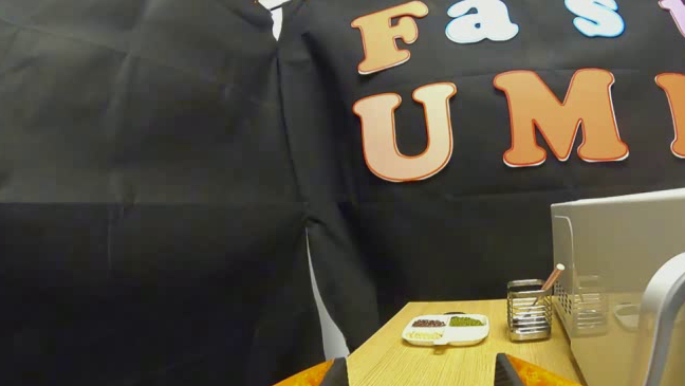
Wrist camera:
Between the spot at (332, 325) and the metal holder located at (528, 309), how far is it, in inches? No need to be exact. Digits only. 29
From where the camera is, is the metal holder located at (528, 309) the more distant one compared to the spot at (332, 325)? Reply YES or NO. NO
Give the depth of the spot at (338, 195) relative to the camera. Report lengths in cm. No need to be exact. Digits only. 109
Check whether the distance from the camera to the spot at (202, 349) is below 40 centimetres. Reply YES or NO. NO
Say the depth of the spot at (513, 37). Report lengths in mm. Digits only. 838
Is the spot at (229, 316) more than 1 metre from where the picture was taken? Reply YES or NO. NO
